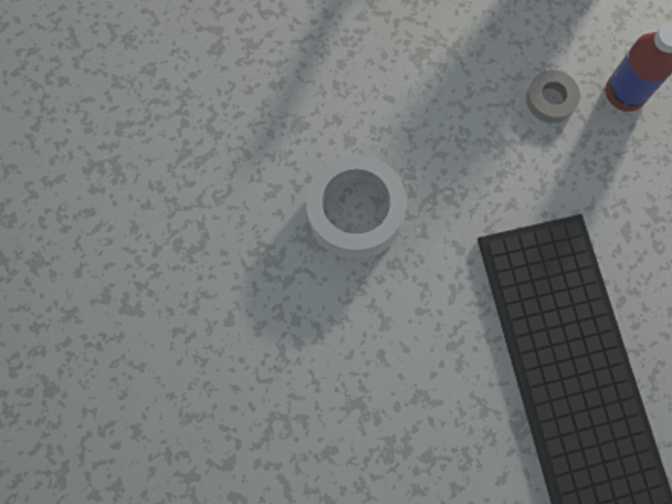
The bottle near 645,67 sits 29.7 in from the camera.
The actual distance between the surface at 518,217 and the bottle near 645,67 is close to 8.8 in.
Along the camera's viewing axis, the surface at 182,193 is 33.3 in out.
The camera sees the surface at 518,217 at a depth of 32.4 in.
